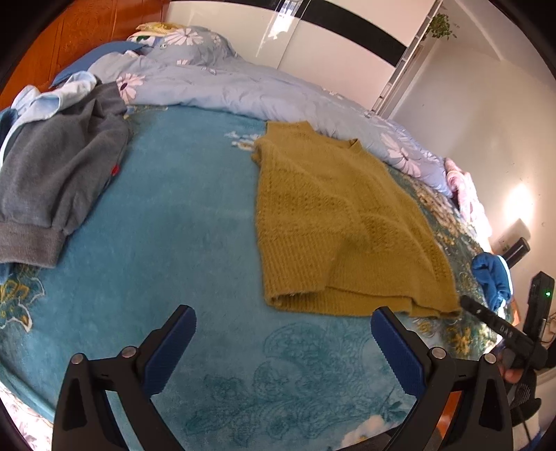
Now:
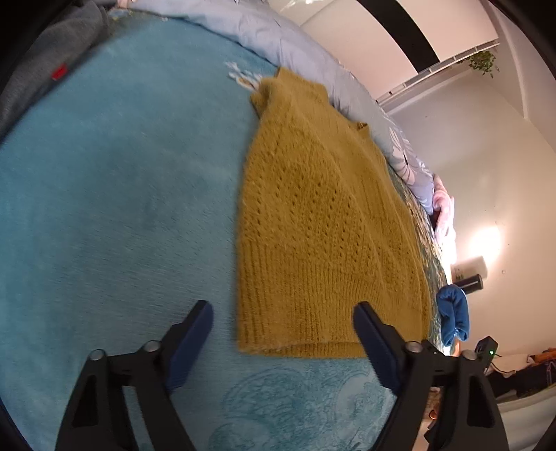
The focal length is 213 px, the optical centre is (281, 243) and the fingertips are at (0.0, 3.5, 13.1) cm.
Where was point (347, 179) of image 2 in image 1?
[339, 190]
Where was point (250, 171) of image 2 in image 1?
[258, 206]
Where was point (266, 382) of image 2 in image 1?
[293, 332]
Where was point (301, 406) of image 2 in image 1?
[326, 354]
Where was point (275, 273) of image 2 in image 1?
[282, 251]
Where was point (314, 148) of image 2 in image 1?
[296, 177]
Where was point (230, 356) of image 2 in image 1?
[265, 313]
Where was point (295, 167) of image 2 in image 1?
[286, 193]
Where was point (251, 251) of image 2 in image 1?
[264, 247]
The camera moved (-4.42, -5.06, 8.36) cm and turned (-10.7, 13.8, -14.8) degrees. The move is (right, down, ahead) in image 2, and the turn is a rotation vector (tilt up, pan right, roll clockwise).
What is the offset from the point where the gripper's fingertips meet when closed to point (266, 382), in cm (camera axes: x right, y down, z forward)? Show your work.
Same point in image 1: (293, 332)
Lens distortion: too large to triangulate
Depth by eye ≈ 12.3 cm
Right of the camera ≈ -1.0 cm
Down from the camera ≈ 9.5 cm
Offset = (right, down, depth) − fingertips = (-1.0, 9.5, 12.3) − (0.0, 3.5, 13.1) = (-1.0, 6.0, -0.8) cm
Between the fingers? no
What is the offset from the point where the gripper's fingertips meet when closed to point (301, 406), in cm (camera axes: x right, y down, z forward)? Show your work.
Same point in image 1: (326, 354)
Lens distortion: too large to triangulate
Depth by eye ≈ 13.1 cm
Right of the camera ≈ 1.6 cm
Down from the camera ≈ 12.8 cm
Offset = (right, down, depth) − fingertips = (1.6, 12.8, 13.1) − (0.0, 3.5, 13.1) = (1.6, 9.3, 0.0) cm
Between the fingers? no
